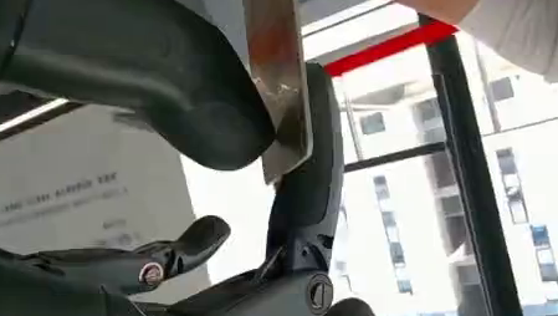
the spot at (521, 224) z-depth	3.34 m
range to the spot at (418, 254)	3.85 m
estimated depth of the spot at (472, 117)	3.44 m
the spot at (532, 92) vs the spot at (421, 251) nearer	the spot at (532, 92)
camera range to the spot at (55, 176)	3.71 m
